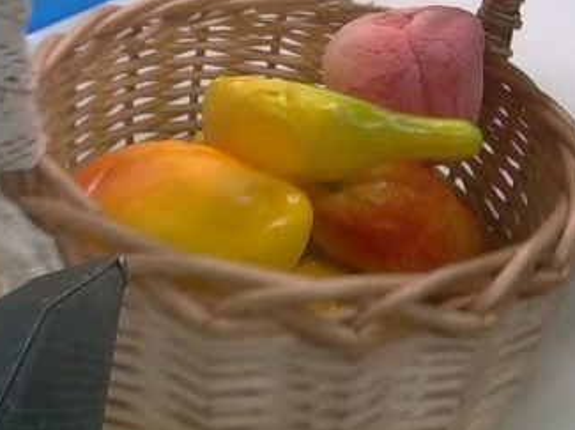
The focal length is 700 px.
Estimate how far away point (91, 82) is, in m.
0.28
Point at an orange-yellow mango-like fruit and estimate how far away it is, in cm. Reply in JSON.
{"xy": [190, 199], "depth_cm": 20.4}
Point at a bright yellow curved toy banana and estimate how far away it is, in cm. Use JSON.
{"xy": [324, 128], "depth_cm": 21.6}
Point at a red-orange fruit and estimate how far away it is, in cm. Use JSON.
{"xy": [398, 216], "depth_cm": 23.9}
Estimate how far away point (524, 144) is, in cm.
25.8
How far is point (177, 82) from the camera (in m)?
0.31
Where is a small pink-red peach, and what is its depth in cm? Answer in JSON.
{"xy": [406, 59], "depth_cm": 25.1}
